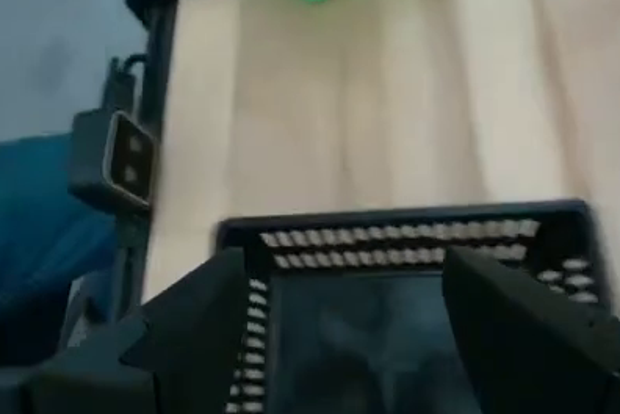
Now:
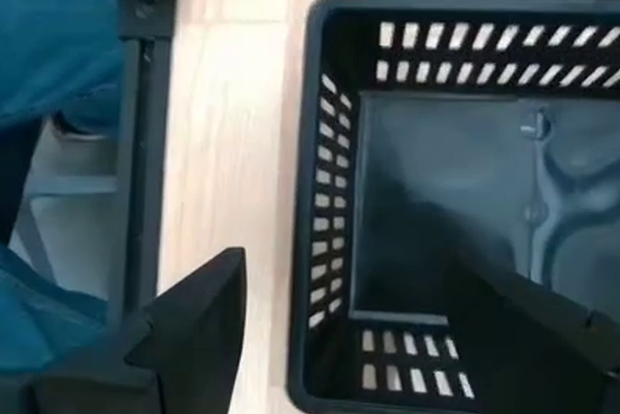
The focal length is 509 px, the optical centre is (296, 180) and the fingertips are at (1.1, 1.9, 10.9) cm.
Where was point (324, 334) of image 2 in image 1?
out of view
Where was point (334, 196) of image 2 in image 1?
[245, 353]
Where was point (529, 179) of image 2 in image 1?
[393, 332]
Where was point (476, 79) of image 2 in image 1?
[350, 262]
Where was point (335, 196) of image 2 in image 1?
[247, 353]
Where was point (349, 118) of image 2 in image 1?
[263, 295]
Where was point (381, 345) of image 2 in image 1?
out of view
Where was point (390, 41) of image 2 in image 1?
[276, 243]
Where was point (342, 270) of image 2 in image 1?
[260, 413]
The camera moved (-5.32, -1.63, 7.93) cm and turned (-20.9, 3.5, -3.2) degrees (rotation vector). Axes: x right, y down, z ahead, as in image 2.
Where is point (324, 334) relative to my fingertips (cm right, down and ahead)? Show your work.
Same point in image 1: out of view, so can't triangulate
Estimated depth ≈ 16.5 cm
Right of the camera = (x - centre x) * depth / focal length = (324 - 296) * 16.5 / 509 = 0.9 cm
Down from the camera = (y - centre y) * depth / focal length = (334 - 180) * 16.5 / 509 = 5.0 cm
Offset = (right, down, depth) - fingertips = (0.9, 5.0, 16.5) - (1.1, 1.9, 10.9) = (-0.2, 3.1, 5.6) cm
Between the fingers? no
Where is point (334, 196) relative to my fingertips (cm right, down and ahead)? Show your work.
Same point in image 1: (245, 353)
Lens distortion: small
Without the rotation = (245, 353) rotated by (20.9, -3.5, 3.2) degrees = (212, 158)
Parallax in x = 212 - 334 = -122 px
Pixels from centre = 212 - 296 = -84 px
Depth = (focal length * move right - pixels from centre * move ahead) / parallax = (509 * (-5.32) - (-84) * 7.93) / (-122) = (-2707.88 - (-666.12)) / (-122) = -2041.76 / (-122) = 16.7 cm
Right of the camera = (x - centre x) * depth / focal length = (334 - 296) * 16.7 / 509 = 1.2 cm
Down from the camera = (y - centre y) * depth / focal length = (196 - 180) * 16.7 / 509 = 0.5 cm
Offset = (right, down, depth) - fingertips = (1.2, 0.5, 16.7) - (1.1, 1.9, 10.9) = (0.1, -1.4, 5.8) cm
Between the fingers? no
